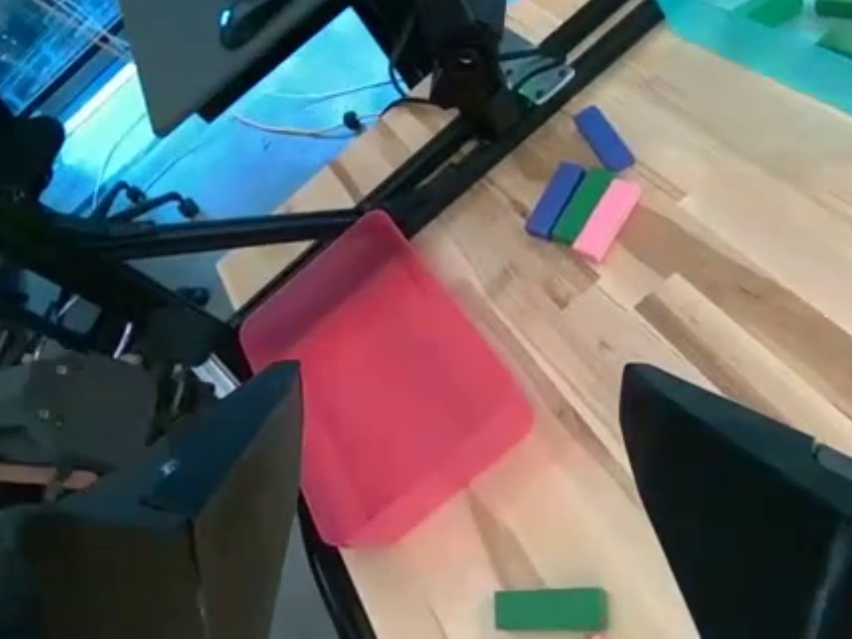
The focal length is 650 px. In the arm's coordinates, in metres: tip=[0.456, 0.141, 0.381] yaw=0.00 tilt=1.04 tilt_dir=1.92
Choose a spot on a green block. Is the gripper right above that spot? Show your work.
Green block: at (545, 609)
Going straight down, the gripper lands at: (765, 612)
Error right in the image ~ -0.133 m
Error up in the image ~ 0.007 m
Image right, in the arm's axes = (cos(yaw), sin(yaw)) = (cos(0.00), sin(0.00)) = (1.000, 0.000)
Image up, in the arm's axes = (-sin(yaw), cos(yaw)) = (0.000, 1.000)
Move = error right * image right + error up * image up = -0.133 * (1.000, 0.000) + 0.007 * (0.000, 1.000) = (-0.133, 0.007) m
Goal = tip + move = (0.456, 0.141) + (-0.133, 0.007) = (0.323, 0.148) m
Distance to move = sqrt((-0.133)**2 + 0.007**2) = 0.133 m
Lined up (within 0.02 m)? 0.133 >= 0.02, so no
